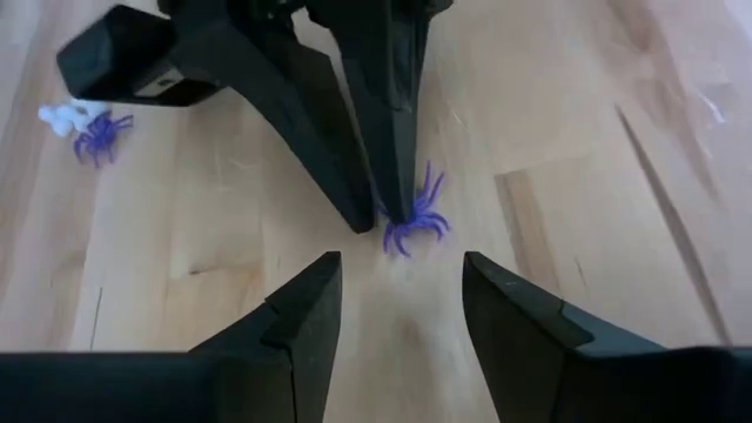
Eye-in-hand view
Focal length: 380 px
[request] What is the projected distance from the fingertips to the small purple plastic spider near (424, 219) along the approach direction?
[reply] 3 cm.
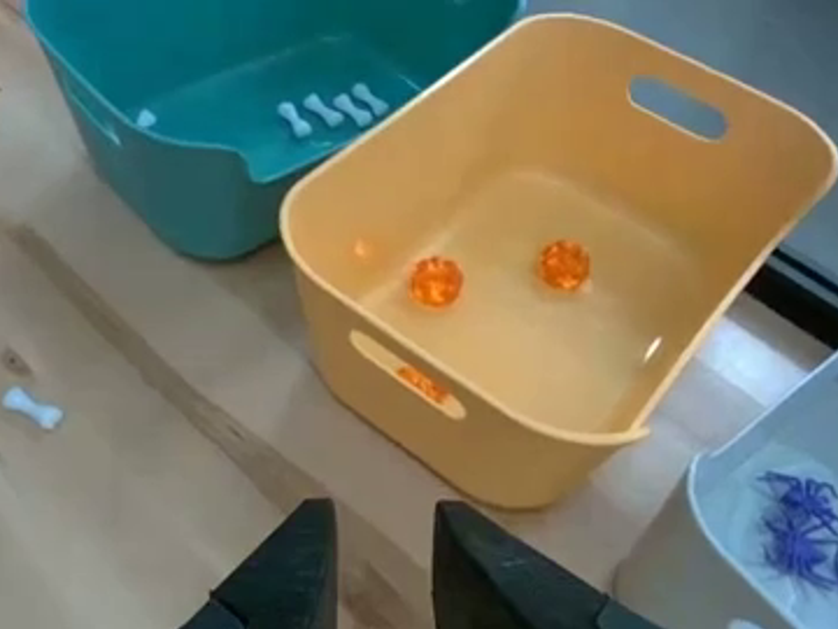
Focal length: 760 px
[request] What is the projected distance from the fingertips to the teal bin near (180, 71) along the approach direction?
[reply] 34 cm.
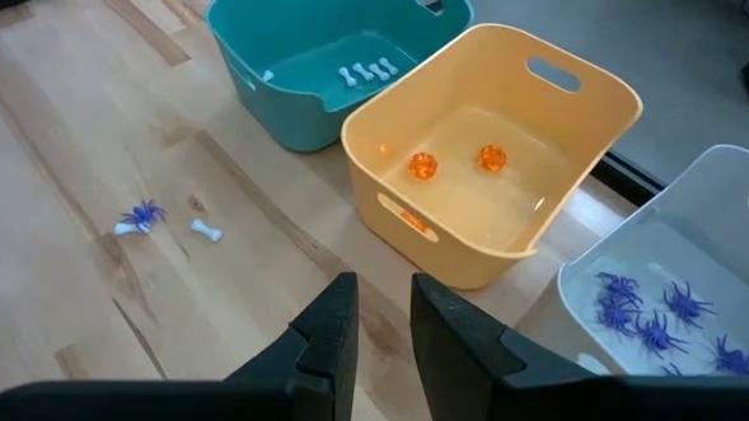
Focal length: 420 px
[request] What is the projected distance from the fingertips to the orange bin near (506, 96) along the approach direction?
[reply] 29 cm.
